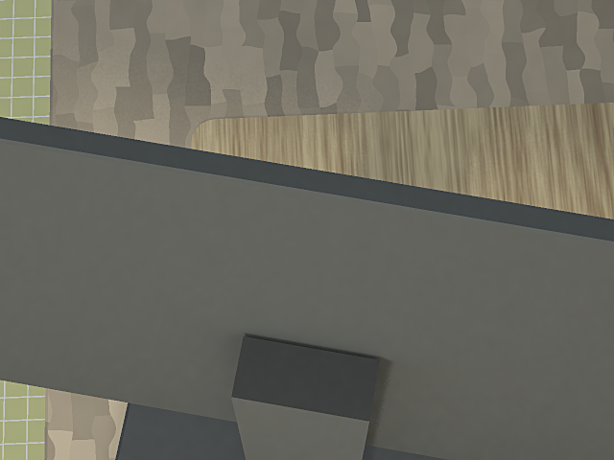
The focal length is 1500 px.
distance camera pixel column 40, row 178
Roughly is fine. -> Around 46 cm.
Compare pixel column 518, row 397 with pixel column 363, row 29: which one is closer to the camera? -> Pixel column 518, row 397.
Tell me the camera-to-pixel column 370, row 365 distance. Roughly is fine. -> Around 59 cm.
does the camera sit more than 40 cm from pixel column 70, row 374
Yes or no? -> Yes.
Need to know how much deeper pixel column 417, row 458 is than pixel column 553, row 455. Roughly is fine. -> Around 14 cm.
